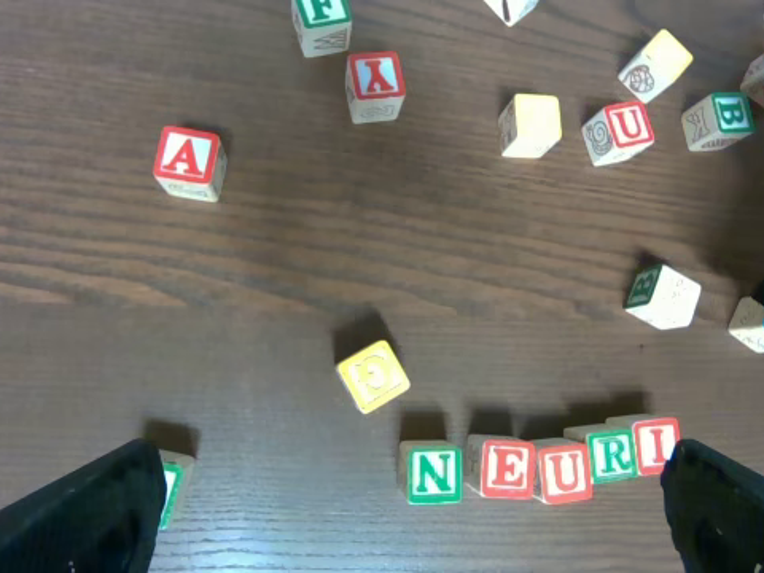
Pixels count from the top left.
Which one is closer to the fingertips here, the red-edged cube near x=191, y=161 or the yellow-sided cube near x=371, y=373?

The yellow-sided cube

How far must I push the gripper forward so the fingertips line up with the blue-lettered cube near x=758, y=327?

Approximately 22.0 cm

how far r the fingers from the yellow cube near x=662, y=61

Approximately 35.9 cm

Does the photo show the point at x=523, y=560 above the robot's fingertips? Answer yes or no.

No

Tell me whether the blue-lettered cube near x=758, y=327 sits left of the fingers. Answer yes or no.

No

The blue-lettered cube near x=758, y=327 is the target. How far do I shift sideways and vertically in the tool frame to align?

22.9 cm to the right, 9.9 cm down

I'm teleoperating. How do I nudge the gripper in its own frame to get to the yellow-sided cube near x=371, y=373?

2.0 cm to the left, 9.2 cm down, 15.9 cm forward

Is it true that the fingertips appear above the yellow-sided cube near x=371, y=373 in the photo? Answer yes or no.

No

